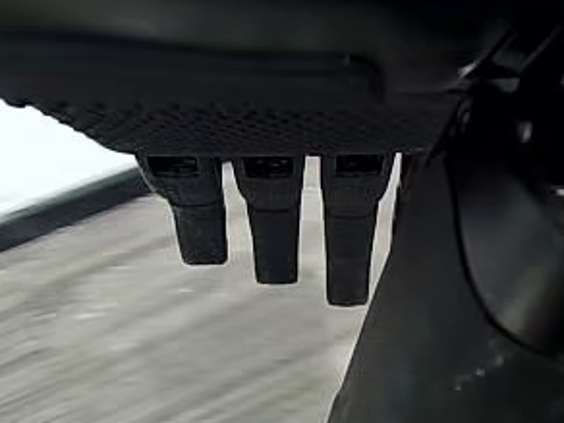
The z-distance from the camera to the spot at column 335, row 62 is 6 cm.
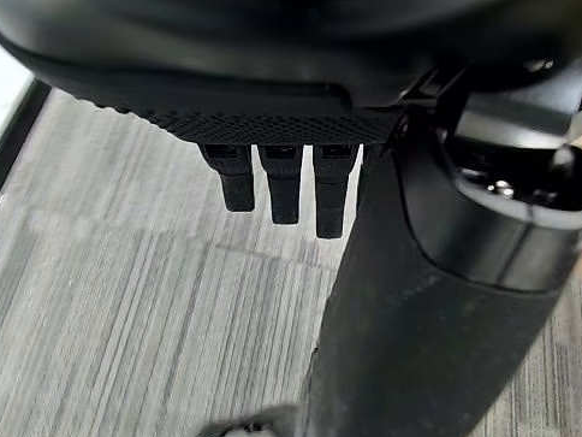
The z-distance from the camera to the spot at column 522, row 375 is 58 cm.
